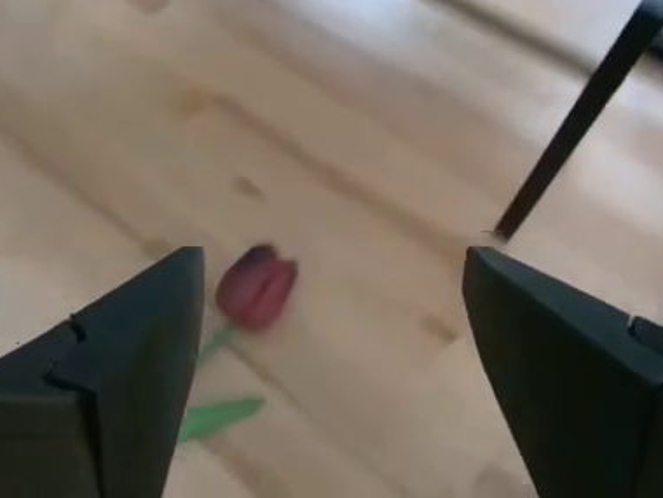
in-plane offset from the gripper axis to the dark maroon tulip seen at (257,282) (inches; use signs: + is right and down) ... -1.2, 3.9
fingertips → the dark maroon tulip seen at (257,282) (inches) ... 7.5
